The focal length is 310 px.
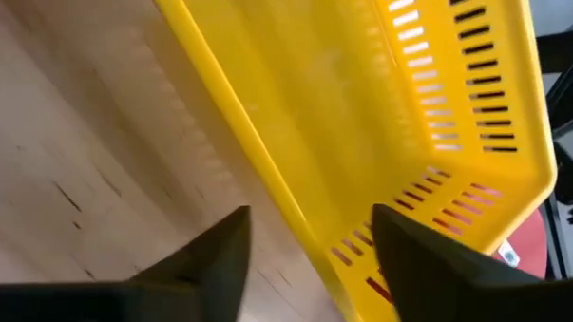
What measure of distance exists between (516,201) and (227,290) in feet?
0.418

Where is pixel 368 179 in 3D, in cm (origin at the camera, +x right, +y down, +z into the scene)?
(4.3, 1.0, 16.4)

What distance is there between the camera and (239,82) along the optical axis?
12.8 cm

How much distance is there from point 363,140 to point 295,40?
2.36 inches

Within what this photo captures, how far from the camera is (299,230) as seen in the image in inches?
3.29

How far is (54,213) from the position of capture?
0.352 ft

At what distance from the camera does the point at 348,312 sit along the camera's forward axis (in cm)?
9.4

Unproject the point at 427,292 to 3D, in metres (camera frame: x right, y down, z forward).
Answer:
(0.033, 0.031, 0.072)

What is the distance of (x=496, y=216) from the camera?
13.1cm

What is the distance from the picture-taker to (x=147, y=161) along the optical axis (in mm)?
118

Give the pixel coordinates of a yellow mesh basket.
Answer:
(375, 118)

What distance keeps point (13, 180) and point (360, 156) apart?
14.1 cm

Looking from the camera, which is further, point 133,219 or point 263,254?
point 263,254

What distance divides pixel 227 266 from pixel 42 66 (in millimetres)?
90

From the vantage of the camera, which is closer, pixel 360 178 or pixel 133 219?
pixel 133 219

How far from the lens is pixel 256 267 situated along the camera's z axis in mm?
144

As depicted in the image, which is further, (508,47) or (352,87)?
(352,87)

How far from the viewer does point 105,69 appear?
0.353 ft
